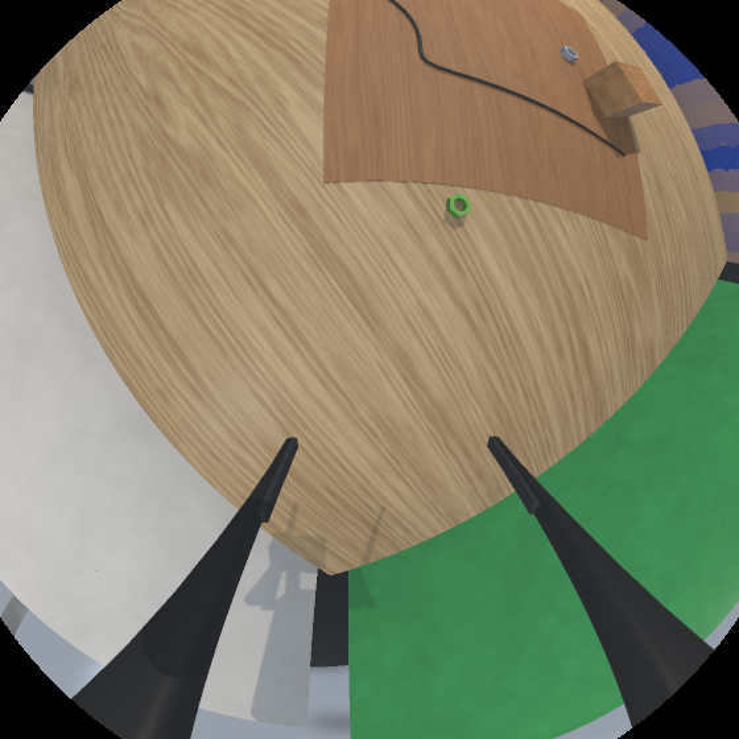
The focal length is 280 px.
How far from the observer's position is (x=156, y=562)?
0.158 metres

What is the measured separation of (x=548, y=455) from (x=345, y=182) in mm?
334

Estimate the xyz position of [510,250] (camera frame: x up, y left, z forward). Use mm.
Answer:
(95, -112, 187)

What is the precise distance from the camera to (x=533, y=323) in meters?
0.208

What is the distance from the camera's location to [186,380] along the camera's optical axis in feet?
0.690

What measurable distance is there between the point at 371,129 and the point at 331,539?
40.2 cm

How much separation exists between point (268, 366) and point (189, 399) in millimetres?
90

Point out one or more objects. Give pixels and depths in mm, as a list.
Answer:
- nut [463,203]: 172 mm

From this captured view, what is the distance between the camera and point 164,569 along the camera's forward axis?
0.161m

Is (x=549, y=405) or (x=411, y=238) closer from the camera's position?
(x=411, y=238)

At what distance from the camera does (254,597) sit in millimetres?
224

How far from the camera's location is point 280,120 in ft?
0.475

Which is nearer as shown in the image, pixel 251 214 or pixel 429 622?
pixel 251 214

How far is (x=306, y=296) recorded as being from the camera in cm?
19.4

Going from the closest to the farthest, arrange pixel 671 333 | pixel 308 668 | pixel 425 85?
1. pixel 425 85
2. pixel 308 668
3. pixel 671 333

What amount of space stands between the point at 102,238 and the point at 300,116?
0.218m

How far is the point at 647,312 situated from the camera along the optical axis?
0.681ft

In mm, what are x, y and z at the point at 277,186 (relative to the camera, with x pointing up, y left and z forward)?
(134, 67, 165)
